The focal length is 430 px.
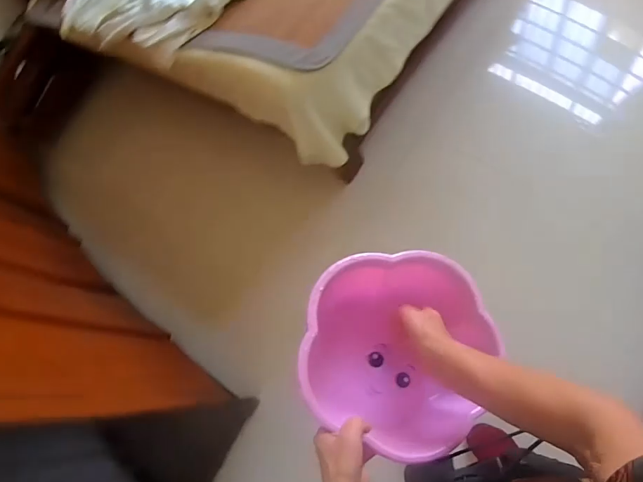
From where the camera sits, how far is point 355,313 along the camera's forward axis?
0.599 m

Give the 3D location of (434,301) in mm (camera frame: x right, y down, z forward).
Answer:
(152, 82, 566)

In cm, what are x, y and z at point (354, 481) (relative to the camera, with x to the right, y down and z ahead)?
(2.5, 25.8, 41.3)

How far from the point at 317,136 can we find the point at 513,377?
0.854 meters

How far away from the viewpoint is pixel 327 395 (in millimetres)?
566

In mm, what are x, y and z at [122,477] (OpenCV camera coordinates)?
(-646, 682, 1070)

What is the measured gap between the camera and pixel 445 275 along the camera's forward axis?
0.559 m

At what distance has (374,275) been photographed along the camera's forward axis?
58.6 cm

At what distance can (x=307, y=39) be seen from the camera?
3.055ft

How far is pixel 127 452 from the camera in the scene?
1.105m

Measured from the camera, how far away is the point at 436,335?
0.490 meters

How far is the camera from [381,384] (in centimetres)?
58.8

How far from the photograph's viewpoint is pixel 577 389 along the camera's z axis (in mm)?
305
